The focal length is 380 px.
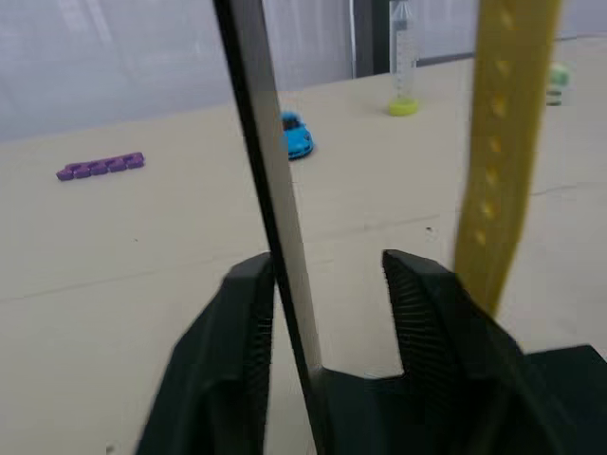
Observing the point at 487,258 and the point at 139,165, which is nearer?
the point at 487,258

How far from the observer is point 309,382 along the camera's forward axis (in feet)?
0.280

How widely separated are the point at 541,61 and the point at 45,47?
869 mm

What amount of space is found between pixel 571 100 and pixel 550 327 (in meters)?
0.336

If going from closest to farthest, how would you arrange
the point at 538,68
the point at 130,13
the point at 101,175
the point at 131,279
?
1. the point at 538,68
2. the point at 131,279
3. the point at 101,175
4. the point at 130,13

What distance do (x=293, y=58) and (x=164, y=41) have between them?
0.258 meters

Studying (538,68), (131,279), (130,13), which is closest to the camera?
(538,68)

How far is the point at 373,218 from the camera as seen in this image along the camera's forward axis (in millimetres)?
263

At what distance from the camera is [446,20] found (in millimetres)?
762

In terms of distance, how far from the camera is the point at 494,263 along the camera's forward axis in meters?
0.072

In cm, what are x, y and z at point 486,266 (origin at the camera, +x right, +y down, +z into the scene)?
(3.7, 0.8, 7.3)

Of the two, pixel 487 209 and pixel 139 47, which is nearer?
pixel 487 209

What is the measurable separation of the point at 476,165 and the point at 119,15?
800 mm

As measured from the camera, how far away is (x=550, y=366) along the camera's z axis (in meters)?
0.138

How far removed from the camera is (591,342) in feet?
0.517

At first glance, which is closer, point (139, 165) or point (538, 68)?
point (538, 68)

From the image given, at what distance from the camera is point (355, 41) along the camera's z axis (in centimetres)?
78.2

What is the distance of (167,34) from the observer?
2.314ft

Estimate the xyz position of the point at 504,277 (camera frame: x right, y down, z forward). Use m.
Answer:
(0.041, 0.010, 0.073)

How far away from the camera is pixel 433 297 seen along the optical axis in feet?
0.241

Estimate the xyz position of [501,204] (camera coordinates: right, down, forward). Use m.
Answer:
(0.040, -0.005, 0.073)

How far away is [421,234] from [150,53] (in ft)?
2.289
